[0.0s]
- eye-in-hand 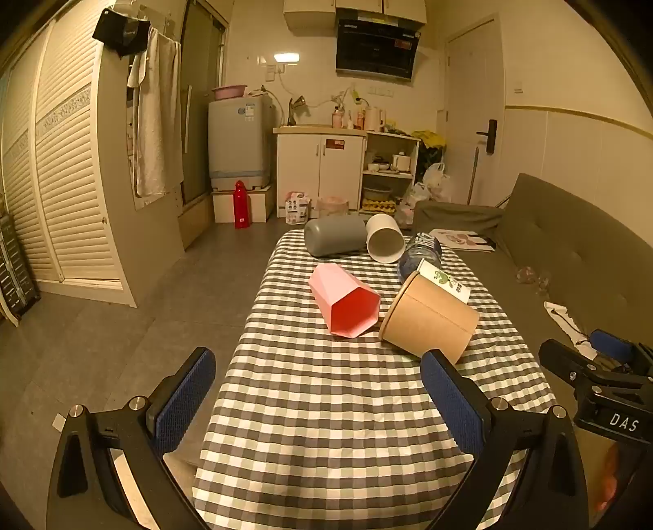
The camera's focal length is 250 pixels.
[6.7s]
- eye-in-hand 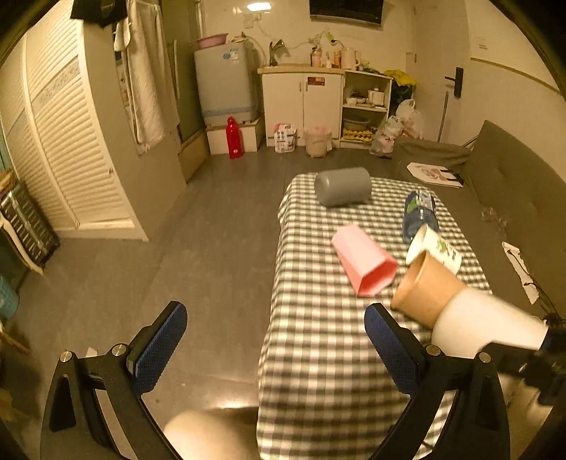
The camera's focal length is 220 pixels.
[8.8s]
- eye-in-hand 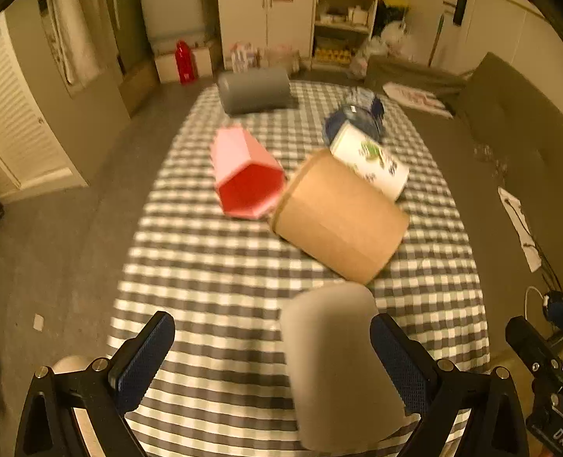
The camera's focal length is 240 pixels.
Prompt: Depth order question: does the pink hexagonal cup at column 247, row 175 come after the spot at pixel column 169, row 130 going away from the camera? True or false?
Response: false

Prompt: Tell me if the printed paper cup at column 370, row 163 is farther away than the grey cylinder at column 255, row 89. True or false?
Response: false

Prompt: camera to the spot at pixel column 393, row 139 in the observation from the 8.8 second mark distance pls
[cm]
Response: roughly 32.9 cm

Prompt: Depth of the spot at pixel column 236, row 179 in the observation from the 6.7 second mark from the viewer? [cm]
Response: roughly 153.9 cm

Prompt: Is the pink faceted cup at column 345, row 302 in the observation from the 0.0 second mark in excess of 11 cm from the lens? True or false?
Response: true

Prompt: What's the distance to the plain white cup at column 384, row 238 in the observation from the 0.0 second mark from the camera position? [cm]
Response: roughly 46.0 cm

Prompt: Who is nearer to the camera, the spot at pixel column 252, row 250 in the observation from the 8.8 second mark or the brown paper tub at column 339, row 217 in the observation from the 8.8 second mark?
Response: the brown paper tub at column 339, row 217 in the observation from the 8.8 second mark

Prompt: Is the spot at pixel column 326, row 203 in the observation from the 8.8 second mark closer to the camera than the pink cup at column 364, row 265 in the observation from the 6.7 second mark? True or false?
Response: true

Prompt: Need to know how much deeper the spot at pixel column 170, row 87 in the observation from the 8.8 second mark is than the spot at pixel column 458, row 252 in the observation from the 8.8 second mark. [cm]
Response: roughly 126.2 cm

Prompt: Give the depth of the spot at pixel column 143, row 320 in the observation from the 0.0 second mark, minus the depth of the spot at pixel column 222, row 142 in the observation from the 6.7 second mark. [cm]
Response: -87.2 cm

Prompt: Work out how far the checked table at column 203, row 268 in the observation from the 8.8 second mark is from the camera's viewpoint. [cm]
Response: roughly 20.6 cm

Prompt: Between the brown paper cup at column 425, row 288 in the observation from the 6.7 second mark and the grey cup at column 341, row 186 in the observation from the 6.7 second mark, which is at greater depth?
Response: the grey cup

